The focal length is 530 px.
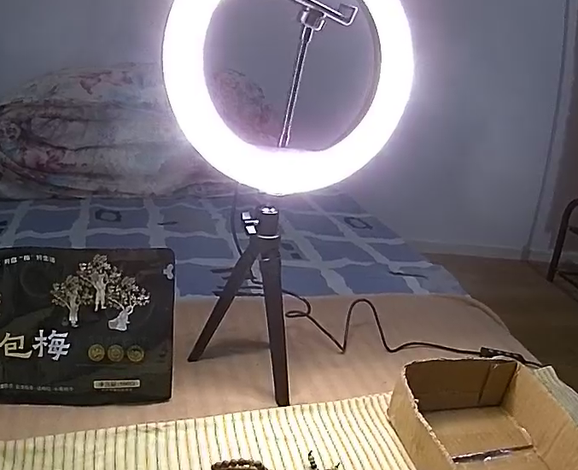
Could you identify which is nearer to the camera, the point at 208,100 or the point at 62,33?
the point at 208,100

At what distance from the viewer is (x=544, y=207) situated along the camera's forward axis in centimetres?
224.8

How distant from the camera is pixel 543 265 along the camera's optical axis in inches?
88.77

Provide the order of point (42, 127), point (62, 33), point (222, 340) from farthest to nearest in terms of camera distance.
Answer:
1. point (62, 33)
2. point (42, 127)
3. point (222, 340)

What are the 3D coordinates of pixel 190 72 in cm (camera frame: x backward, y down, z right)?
(-42.9, -14.0, -7.7)

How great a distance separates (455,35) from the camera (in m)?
1.88

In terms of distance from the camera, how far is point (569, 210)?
1.96m

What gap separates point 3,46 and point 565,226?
6.993 feet

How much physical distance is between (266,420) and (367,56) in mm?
382

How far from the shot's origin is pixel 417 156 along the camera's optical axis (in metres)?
2.01

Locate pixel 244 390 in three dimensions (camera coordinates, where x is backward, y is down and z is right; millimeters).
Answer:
(-553, 167, -46)

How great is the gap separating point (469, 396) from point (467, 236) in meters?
1.74

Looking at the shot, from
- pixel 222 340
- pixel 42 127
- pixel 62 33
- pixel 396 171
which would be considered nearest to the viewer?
pixel 222 340

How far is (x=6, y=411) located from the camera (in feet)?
1.46

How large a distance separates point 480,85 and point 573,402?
1.65 m

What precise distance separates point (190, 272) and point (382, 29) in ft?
1.72

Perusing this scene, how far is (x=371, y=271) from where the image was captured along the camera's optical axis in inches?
38.58

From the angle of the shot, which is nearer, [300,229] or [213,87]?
[213,87]

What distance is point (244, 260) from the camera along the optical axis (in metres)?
0.55

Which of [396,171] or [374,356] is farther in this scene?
[396,171]

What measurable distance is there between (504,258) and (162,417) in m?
2.08

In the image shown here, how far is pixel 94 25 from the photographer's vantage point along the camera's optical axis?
4.897ft

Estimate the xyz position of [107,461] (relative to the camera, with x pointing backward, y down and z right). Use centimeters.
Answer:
(-40.8, 19.6, -15.5)
